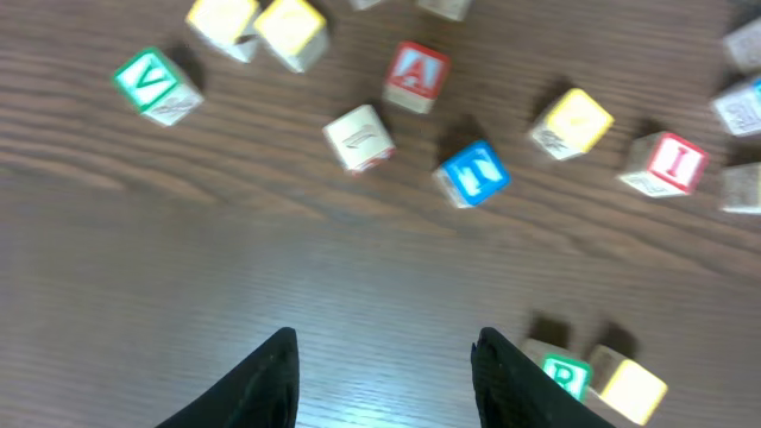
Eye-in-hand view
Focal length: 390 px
Depth aside, aligning with the block at pixel 162,94 needs a move of 12.9 cm to the left and 3.6 cm up.
Looking down the gripper's axis, the fingertips are behind the block at pixel 162,94 by 16.1 cm.
The gripper is lined up with the wooden cube at pixel 630,390 once it moves 15.0 cm to the right and 12.5 cm down.
Along the tool axis, the wooden cube at pixel 630,390 sits beyond the tool tip by 9.0 cm.
